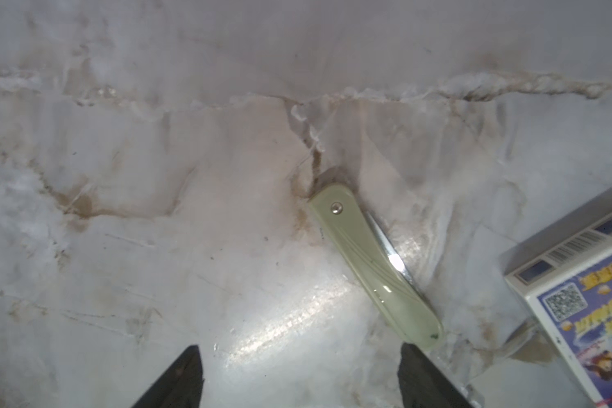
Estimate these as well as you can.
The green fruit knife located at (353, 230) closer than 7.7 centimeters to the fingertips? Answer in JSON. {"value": true}
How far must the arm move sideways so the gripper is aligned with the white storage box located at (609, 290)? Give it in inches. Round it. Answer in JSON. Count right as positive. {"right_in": 5}
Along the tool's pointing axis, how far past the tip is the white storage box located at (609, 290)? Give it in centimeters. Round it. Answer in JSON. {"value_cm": 3}
